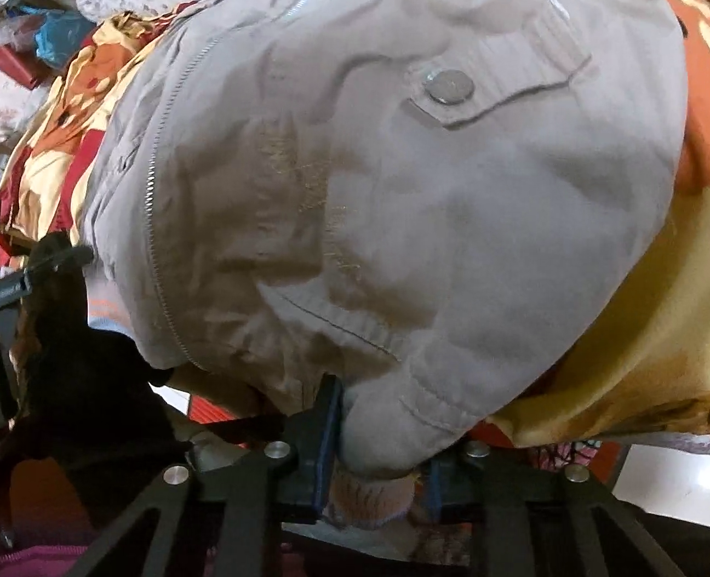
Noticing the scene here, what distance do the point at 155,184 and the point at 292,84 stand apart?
3.52 inches

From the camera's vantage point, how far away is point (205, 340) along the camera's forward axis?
173mm

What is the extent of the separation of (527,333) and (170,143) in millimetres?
176

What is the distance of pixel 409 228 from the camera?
104mm

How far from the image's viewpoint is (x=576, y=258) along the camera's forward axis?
0.247 feet

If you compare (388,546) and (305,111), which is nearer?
(305,111)

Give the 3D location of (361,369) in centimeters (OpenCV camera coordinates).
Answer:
(0.2, 2.8, 11.3)

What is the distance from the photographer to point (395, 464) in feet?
0.287

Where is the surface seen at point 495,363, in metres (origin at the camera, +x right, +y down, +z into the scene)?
(0.038, 0.020, 0.084)

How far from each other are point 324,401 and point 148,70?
0.352m

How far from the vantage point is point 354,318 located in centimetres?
11.8

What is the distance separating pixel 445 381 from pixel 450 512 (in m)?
0.036

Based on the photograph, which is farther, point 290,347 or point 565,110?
point 290,347

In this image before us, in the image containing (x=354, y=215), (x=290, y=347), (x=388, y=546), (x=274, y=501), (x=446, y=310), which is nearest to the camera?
(x=274, y=501)

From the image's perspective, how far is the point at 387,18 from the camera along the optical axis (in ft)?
0.339

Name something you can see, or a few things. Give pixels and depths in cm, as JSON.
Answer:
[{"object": "jacket", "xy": [418, 169], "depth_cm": 10.2}]

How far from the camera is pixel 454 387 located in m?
0.086

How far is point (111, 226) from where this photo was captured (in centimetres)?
19.7
